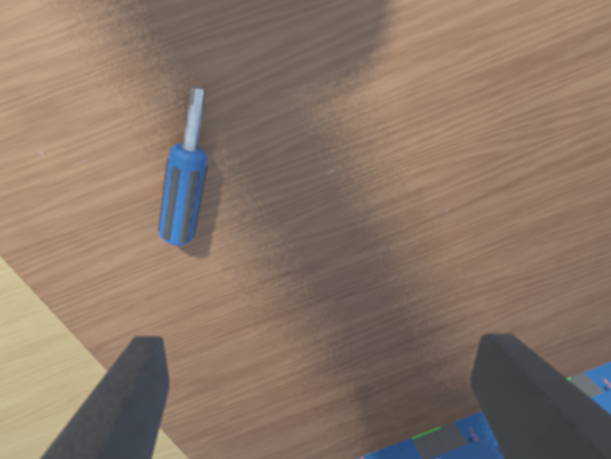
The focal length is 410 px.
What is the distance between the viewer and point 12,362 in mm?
1385

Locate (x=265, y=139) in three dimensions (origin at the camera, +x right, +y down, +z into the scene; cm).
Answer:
(-2.8, -6.1, 27.5)

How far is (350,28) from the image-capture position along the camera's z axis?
0.830 ft

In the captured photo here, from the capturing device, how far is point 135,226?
281 millimetres

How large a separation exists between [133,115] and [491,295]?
376mm

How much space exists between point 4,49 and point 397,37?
22.6cm

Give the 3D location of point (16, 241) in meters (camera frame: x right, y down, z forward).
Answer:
(-0.197, 0.008, 0.262)

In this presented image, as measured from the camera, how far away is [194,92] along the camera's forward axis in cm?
23.0

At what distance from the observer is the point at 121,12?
0.214 m

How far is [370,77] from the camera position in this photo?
0.273 metres

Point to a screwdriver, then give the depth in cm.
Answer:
(185,178), 24.7 cm

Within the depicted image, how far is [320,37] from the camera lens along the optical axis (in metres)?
0.250

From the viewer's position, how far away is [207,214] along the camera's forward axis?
29.2 cm
